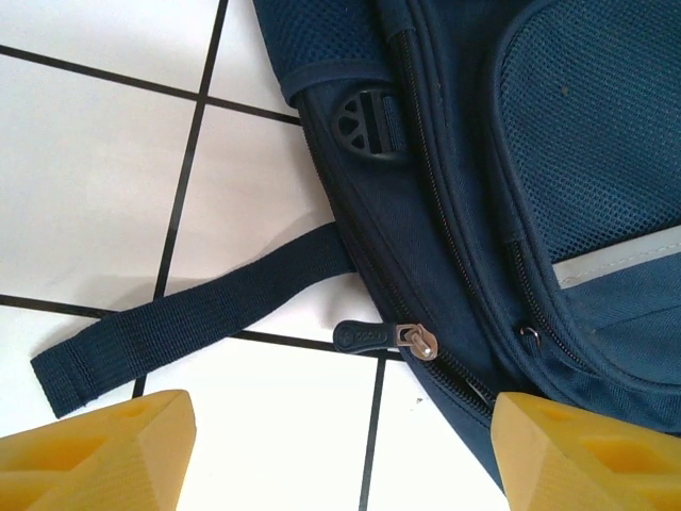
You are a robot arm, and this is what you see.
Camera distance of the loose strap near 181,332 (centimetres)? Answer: Somewhere near 16.8 centimetres.
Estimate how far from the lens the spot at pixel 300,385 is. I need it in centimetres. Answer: I'd estimate 18.1 centimetres.
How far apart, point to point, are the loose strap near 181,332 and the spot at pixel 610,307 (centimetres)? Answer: roughly 16.3 centimetres
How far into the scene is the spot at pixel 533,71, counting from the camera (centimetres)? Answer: Roughly 15.3 centimetres from the viewpoint.
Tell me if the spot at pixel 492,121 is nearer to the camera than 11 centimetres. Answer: no
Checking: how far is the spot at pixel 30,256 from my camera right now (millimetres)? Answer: About 165 millimetres.
